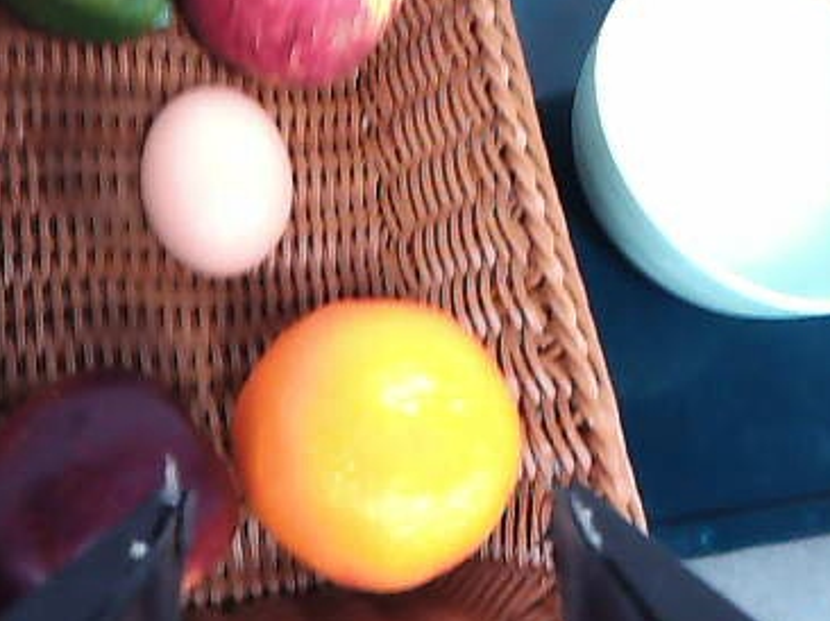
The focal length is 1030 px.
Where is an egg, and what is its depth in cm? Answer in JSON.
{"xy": [214, 152], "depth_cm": 29.2}
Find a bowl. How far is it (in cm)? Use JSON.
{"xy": [754, 146], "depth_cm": 41.5}
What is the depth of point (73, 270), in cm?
30.6
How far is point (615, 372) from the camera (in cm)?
36.9
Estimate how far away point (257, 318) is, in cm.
32.2
